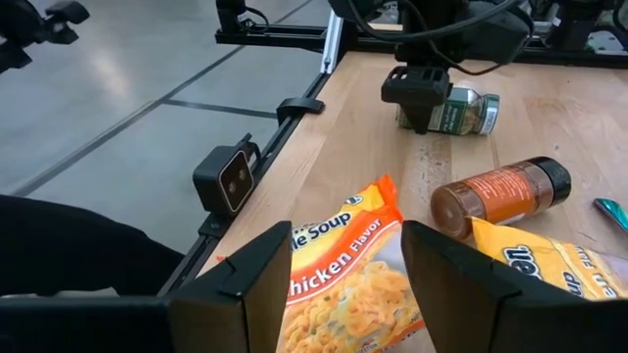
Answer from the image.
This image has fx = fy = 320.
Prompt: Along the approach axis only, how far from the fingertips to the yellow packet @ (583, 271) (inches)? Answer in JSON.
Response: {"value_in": 2.0}

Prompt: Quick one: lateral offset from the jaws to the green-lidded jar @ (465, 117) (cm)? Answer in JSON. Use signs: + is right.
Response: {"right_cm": 15.4}

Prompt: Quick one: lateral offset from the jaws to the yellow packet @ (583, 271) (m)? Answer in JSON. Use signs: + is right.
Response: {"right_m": 0.141}

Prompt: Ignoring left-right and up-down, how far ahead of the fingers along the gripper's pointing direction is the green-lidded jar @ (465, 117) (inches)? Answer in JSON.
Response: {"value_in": 10.0}

